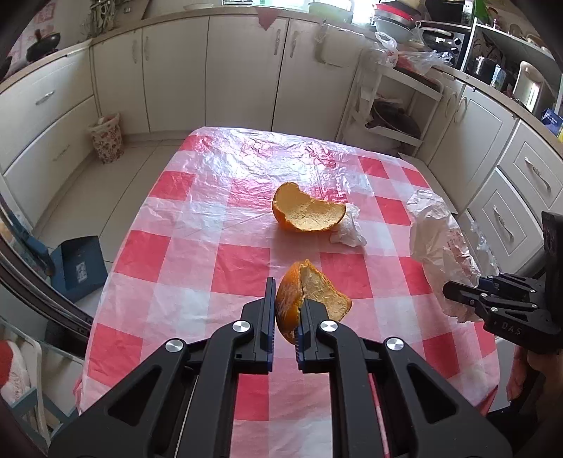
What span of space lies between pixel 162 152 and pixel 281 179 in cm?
103.7

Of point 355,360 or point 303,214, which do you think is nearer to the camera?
point 355,360

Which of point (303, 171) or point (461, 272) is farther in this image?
point (303, 171)

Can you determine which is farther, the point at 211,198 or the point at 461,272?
the point at 211,198

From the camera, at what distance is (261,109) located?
3.253 ft

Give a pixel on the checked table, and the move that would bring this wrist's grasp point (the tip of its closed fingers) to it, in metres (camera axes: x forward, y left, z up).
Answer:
[183, 253], offset (0.073, 0.098, 0.010)

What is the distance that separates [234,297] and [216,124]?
111.5cm

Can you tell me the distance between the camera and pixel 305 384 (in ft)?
0.463

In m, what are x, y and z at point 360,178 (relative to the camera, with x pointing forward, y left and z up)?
(0.341, -0.135, 0.084)

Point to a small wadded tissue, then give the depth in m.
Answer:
[348, 228], 0.239 m

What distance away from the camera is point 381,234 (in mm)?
265

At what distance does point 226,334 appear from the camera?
0.072 meters

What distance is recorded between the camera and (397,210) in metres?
0.305

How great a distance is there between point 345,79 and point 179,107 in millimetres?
870

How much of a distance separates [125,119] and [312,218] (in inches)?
52.54

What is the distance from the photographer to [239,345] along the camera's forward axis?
0.233ft

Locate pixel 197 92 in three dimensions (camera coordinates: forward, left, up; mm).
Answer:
(893, 423, 697)

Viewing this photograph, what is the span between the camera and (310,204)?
26.6 centimetres

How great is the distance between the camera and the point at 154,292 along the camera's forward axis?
0.558 feet
